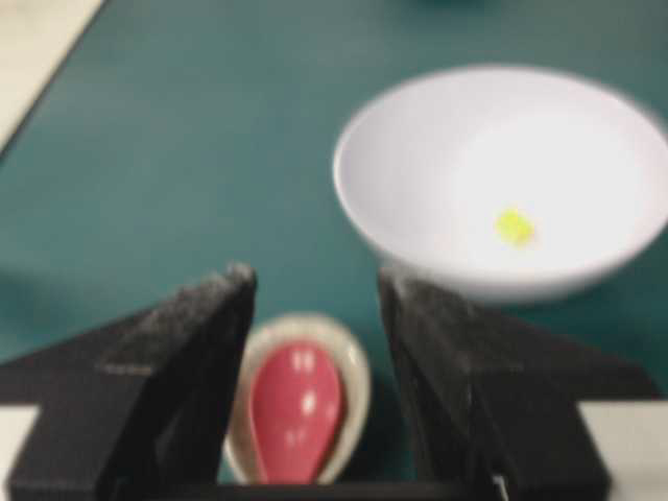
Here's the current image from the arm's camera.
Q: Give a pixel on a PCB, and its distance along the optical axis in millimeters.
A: no PCB in view
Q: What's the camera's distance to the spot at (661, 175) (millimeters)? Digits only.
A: 304
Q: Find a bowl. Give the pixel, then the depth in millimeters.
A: (418, 176), 374 millimeters
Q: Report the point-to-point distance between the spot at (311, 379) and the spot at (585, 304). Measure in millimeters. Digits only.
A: 144
